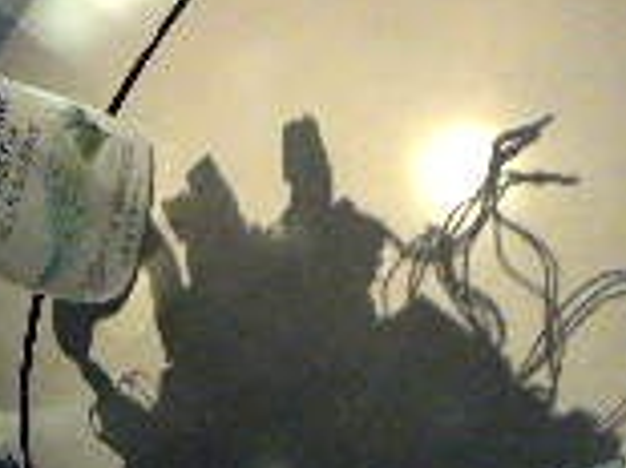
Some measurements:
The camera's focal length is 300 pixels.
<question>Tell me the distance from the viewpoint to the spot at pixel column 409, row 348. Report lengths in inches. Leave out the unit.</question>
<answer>4.4</answer>
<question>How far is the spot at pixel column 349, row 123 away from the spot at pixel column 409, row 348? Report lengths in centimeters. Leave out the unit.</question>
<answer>9.6</answer>
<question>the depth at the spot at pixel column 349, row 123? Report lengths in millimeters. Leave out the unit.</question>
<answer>127</answer>
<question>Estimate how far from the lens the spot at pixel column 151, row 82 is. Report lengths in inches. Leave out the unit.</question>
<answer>7.1</answer>
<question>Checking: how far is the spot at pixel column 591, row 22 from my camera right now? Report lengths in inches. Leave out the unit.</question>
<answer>3.4</answer>
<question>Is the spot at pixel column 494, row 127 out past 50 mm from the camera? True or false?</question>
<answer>true</answer>
